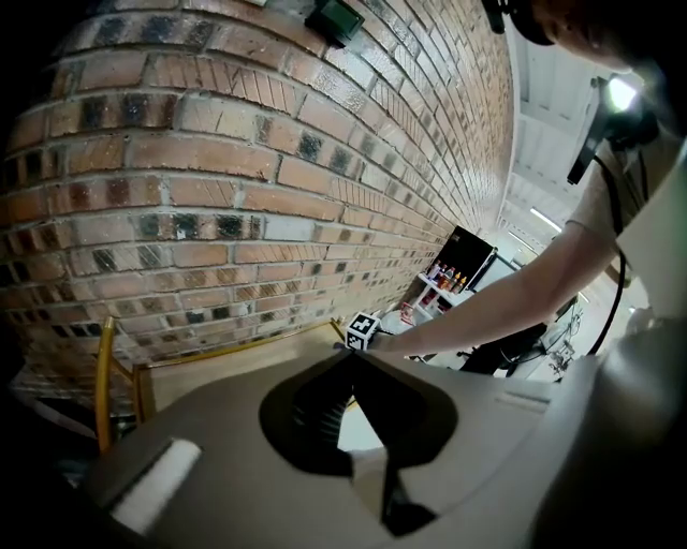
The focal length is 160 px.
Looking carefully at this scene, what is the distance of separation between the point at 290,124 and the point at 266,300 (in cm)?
42.4

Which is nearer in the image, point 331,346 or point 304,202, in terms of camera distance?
point 304,202

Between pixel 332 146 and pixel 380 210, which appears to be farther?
pixel 380 210

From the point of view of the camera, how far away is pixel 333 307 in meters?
0.70

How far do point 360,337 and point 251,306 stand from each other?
0.31 metres

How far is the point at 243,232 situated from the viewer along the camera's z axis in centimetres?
28.3

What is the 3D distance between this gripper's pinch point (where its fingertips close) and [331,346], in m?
0.46

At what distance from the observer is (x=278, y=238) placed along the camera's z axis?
0.34 metres

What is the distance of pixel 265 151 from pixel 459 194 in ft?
3.48

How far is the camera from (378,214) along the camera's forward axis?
50.3cm

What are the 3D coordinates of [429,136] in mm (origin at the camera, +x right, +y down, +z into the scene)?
(265, -438, 400)

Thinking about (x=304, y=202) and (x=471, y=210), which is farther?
(x=471, y=210)

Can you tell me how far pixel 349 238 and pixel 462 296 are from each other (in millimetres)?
1207

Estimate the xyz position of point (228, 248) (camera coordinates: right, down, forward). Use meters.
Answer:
(-0.239, -0.048, 0.281)

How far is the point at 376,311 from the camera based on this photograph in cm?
115.1

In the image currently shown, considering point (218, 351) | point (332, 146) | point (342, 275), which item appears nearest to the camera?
point (332, 146)

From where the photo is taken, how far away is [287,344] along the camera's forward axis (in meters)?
0.46

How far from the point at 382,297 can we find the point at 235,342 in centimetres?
84.3

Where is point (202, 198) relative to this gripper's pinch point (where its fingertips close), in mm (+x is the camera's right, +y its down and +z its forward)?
(-245, -173, 90)

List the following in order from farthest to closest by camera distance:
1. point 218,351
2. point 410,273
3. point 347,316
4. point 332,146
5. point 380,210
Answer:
1. point 410,273
2. point 347,316
3. point 380,210
4. point 218,351
5. point 332,146

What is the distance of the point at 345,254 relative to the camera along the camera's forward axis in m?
0.53

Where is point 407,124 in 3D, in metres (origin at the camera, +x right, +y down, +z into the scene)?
(0.159, -0.394, 0.330)

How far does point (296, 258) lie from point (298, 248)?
0.03 metres

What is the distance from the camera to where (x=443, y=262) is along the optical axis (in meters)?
1.24

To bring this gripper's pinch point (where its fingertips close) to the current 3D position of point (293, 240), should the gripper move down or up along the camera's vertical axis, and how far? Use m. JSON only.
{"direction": "up", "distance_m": 0.128}

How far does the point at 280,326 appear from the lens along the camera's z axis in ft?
1.82

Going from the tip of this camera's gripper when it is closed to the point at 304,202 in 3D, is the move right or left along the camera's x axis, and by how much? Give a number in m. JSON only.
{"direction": "left", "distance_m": 0.101}
